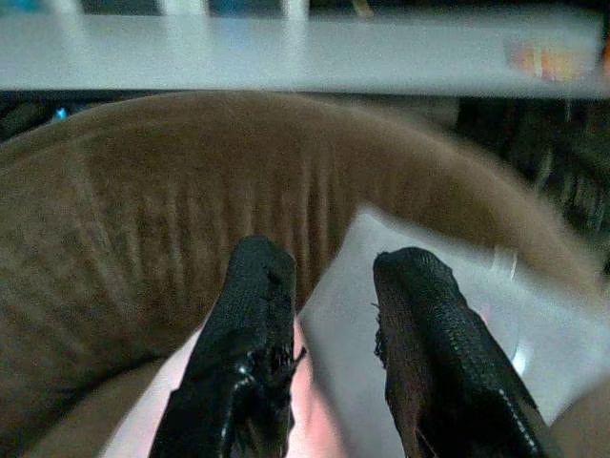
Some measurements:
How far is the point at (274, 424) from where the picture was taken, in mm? 63 mm
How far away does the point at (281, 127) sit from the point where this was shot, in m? 0.511 m
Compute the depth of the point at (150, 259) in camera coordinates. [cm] 52.1 cm
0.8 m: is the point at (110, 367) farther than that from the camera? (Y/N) N
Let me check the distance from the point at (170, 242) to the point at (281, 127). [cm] 21.4 cm
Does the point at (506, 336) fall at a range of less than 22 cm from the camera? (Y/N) N
